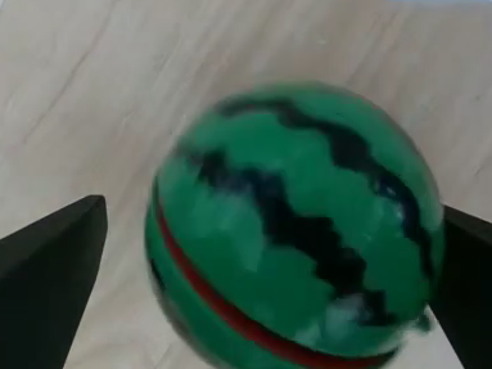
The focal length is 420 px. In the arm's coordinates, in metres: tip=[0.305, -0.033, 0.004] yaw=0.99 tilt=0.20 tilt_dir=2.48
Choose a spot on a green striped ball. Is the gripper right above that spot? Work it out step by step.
Green striped ball: pixel (297, 217)
Going straight down, the gripper lands at: (255, 217)
Error right in the image ≈ 0.004 m
Error up in the image ≈ 0.012 m
Image right, in the arm's axes = (cos(yaw), sin(yaw)) = (cos(0.99), sin(0.99)) = (0.549, 0.836)
Image up, in the arm's axes = (-sin(yaw), cos(yaw)) = (-0.836, 0.549)
Move = error right × image right + error up × image up = 0.004 × (0.549, 0.836) + 0.012 × (-0.836, 0.549) = (-0.008, 0.010) m
Goal = tip + move = (0.305, -0.033) + (-0.008, 0.010) = (0.297, -0.023) m
Distance to move = √((-0.008)² + 0.010²) = 0.013 m
Lined up (within 0.02 m)? 0.013 < 0.02, so yes
